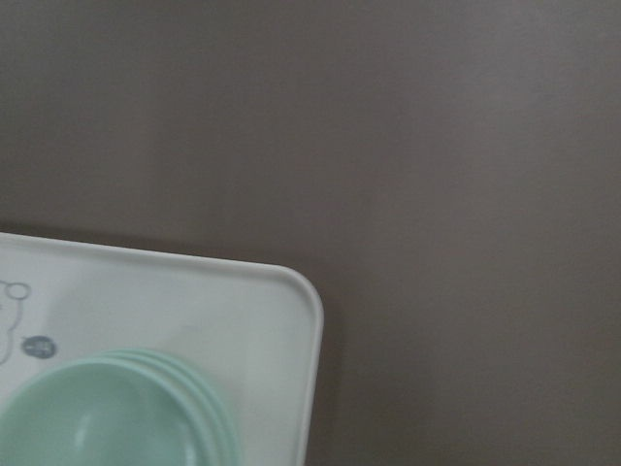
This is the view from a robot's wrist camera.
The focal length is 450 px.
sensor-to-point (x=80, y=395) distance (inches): 11
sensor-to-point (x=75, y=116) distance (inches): 13
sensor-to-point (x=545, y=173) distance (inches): 11
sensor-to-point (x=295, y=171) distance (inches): 12
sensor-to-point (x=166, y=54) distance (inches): 13
